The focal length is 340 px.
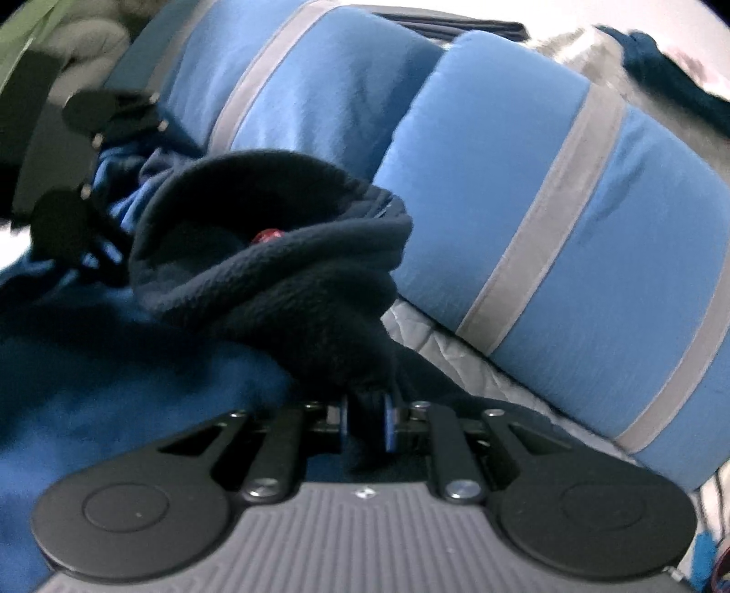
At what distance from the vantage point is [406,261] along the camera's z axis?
0.337 m

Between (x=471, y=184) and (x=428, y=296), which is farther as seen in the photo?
(x=428, y=296)

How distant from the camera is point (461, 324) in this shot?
32.1 cm

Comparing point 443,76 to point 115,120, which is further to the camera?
point 443,76

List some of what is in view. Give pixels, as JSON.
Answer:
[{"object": "deep blue blanket", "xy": [91, 388]}]

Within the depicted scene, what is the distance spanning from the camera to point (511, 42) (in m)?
0.272

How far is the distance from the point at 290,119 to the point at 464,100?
0.630 feet

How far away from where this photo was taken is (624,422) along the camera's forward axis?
0.851 feet

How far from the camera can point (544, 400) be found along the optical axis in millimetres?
305

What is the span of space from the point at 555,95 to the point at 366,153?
216 mm

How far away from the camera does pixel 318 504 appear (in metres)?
0.053

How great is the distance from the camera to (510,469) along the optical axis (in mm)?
63

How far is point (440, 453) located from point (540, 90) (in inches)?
13.76

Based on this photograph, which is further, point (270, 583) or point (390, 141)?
point (390, 141)

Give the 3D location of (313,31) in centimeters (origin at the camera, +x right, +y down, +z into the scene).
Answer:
(-6.5, -35.1, 31.7)

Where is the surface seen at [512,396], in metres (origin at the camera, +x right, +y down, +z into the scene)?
(0.143, 0.083, 0.304)

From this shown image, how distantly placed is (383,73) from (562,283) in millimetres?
295

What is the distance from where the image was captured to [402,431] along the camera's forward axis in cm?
9.1
